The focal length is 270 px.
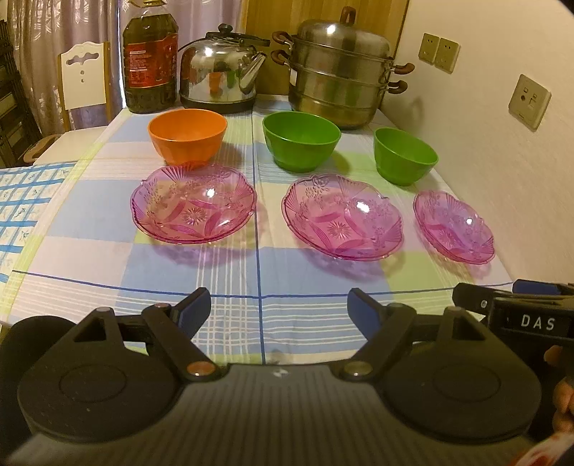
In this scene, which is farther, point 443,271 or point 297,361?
point 443,271

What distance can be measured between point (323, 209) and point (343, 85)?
357mm

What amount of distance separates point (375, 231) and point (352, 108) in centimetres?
38.2

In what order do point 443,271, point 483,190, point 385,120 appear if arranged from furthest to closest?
point 385,120 > point 483,190 > point 443,271

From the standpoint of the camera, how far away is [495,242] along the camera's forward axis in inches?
16.48

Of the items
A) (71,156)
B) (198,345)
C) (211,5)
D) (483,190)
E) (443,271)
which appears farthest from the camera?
(211,5)

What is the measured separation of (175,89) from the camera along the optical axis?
0.661 meters

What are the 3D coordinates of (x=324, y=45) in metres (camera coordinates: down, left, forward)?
(-0.423, -0.103, 0.512)

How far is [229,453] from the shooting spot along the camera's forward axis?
0.034 m

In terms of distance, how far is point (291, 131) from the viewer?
537 mm

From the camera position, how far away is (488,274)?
0.369 metres

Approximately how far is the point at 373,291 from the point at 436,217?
0.241 metres

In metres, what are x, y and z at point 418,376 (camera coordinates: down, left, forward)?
(0.037, -0.034, 0.052)

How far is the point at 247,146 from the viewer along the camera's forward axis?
22.04 inches

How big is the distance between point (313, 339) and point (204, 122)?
17.69 inches

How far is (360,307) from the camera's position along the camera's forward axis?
0.120 meters

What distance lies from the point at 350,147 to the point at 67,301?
634mm

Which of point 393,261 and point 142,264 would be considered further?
point 393,261

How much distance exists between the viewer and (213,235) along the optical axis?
0.364m

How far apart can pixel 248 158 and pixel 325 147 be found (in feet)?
0.539

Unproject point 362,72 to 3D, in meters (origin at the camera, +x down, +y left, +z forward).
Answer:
(-0.372, -0.198, 0.544)

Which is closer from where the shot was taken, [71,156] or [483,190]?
[483,190]

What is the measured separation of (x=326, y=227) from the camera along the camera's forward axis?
40.4 cm
